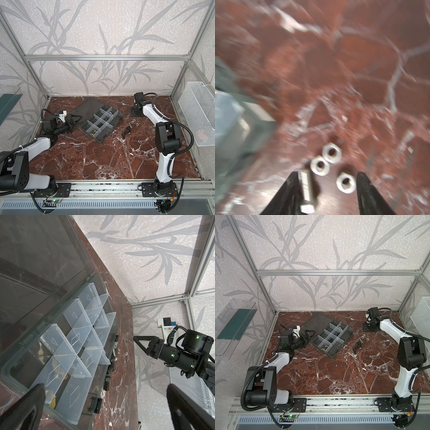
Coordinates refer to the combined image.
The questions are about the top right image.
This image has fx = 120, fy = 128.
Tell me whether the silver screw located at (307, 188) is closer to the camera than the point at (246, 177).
Yes
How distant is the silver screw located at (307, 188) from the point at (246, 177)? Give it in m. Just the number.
0.103
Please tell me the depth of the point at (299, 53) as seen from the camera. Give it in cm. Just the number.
19.4
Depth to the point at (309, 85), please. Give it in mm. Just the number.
190
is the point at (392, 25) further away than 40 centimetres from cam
No
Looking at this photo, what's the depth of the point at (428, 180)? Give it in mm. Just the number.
167
